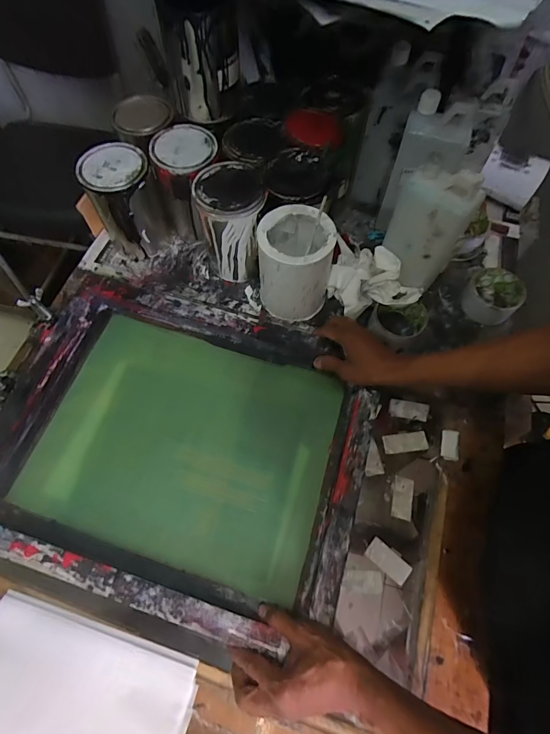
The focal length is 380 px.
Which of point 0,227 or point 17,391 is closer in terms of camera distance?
point 17,391

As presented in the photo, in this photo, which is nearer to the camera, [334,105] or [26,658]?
[26,658]

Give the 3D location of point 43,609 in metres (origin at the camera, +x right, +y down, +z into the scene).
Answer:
(-0.278, 0.291, 0.454)

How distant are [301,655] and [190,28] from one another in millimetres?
756

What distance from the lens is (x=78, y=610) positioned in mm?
457

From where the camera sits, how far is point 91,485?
499 millimetres

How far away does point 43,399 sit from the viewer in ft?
1.822

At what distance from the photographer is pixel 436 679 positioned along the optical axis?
1.408 ft

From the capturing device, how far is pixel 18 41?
32.75 inches

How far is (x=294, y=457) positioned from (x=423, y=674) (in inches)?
11.13

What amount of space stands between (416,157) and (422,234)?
131 mm

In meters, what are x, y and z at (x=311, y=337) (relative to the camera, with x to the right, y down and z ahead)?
(0.055, -0.045, 0.576)

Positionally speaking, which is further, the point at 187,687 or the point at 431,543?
the point at 431,543

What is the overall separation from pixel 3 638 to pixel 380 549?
1.495 feet

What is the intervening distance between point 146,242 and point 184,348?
0.209 metres

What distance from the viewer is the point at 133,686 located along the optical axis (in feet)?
1.383

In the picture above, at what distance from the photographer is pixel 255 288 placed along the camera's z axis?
0.649 metres

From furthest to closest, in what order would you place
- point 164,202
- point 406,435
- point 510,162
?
point 510,162 → point 164,202 → point 406,435

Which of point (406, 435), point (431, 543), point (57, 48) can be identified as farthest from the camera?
point (57, 48)

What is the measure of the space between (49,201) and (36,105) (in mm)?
288

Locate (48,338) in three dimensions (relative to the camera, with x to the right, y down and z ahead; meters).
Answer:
(-0.346, -0.044, 0.578)

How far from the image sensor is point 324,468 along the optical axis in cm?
52.6

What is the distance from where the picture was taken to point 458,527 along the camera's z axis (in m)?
0.499
